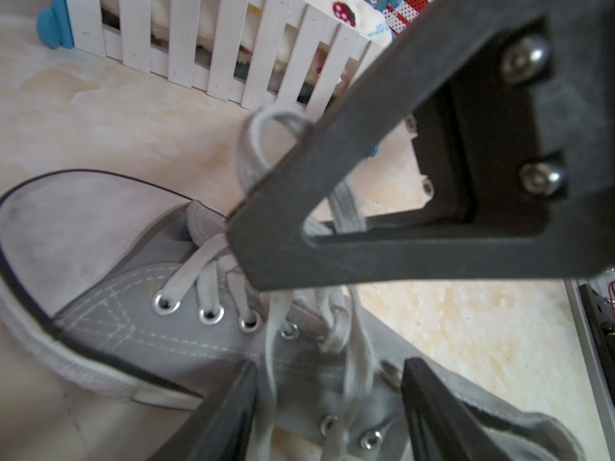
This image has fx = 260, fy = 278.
Question: Relative to the TCP, is the grey canvas shoe off to the right?
Answer: no

Question: Along the tool's pointing axis, how far past the tip is the grey canvas shoe?
Answer: 0.4 in

